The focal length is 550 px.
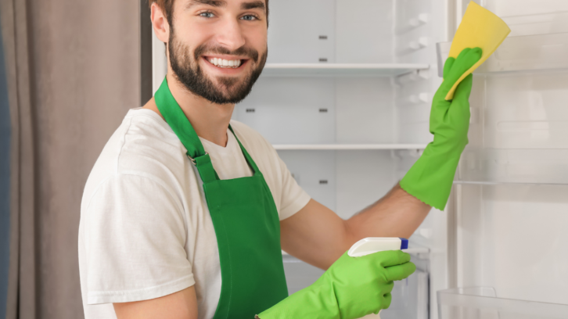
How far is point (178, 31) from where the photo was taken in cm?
107

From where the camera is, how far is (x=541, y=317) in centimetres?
122

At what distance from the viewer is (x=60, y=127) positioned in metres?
1.58

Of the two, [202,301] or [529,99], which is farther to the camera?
[529,99]

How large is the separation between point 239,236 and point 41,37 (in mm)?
943

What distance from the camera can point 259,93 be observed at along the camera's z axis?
1.83 metres

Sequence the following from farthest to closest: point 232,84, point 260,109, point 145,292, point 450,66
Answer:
point 260,109 > point 450,66 > point 232,84 > point 145,292

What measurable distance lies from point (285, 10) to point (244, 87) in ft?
2.57

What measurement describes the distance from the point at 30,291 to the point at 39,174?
322mm

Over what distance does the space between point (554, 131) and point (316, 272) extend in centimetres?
83

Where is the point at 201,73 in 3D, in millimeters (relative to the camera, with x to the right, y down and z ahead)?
(-158, -165, 1063)

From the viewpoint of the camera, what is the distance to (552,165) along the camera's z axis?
3.98 ft

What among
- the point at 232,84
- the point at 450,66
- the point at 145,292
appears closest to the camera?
the point at 145,292

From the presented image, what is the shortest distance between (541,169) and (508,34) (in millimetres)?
329

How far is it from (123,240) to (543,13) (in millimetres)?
1076

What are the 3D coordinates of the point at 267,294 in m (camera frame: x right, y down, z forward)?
(-0.03, 0.26, 1.07)

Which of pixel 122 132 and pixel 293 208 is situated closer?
pixel 122 132

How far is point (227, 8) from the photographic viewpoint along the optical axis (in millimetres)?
1062

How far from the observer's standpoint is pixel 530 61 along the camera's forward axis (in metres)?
1.23

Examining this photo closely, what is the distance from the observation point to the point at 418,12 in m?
1.67

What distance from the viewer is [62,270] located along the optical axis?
62.3 inches

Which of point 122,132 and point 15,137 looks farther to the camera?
point 15,137

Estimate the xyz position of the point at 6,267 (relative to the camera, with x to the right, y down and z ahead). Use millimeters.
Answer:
(-771, 301, 1572)
